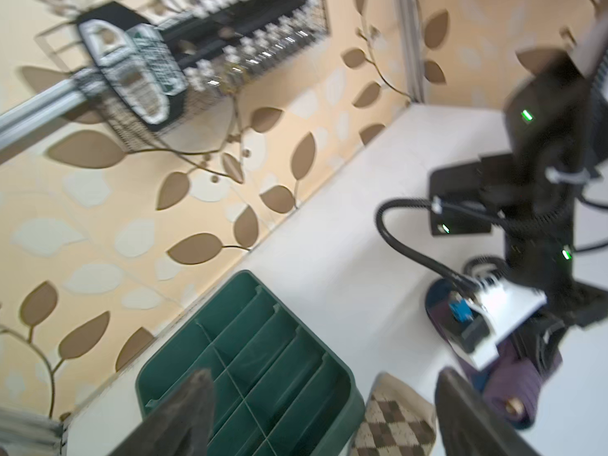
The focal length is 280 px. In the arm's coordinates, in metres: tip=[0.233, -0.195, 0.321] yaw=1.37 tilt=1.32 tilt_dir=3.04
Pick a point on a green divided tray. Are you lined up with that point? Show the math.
Green divided tray: pixel (288, 414)
Where the gripper would land if lowered straight down: below the image
Error right in the image ≈ -0.138 m
Error up in the image ≈ 0.072 m
Image right, in the arm's axes = (cos(yaw), sin(yaw)) = (cos(1.37), sin(1.37)) = (0.199, 0.980)
Image up, in the arm's axes = (-sin(yaw), cos(yaw)) = (-0.980, 0.199)
Move = error right × image right + error up × image up = -0.138 × (0.199, 0.980) + 0.072 × (-0.980, 0.199) = (-0.098, -0.121) m
New position = tip + move = (0.233, -0.195) + (-0.098, -0.121) = (0.135, -0.316) m
Distance to move = √((-0.098)² + (-0.121)²) = 0.156 m
Lined up (within 0.02 m)? 0.156 ≥ 0.02, so no
